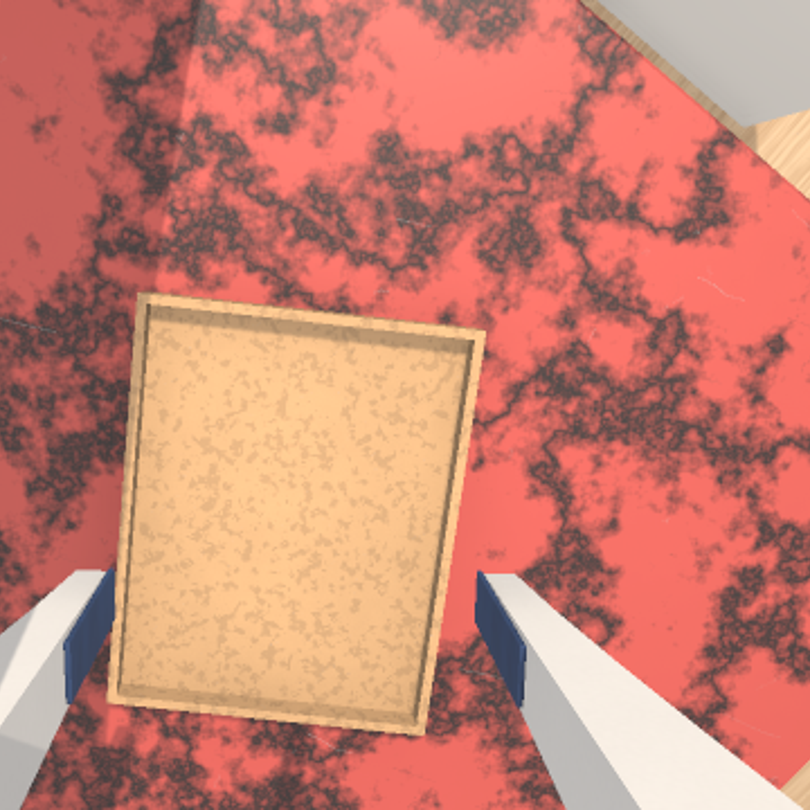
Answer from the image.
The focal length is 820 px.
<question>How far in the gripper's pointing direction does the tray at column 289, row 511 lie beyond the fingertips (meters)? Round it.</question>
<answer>Around 0.19m forward.</answer>
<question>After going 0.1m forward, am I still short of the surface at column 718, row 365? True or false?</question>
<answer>True.</answer>
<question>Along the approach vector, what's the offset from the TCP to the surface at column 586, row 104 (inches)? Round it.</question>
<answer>7in ahead.</answer>
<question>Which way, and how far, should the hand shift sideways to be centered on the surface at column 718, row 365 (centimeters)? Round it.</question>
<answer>17cm to the right or so.</answer>
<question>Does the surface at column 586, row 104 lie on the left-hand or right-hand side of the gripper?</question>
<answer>Right, judging by the image.</answer>
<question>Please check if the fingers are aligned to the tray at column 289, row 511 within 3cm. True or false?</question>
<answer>False.</answer>
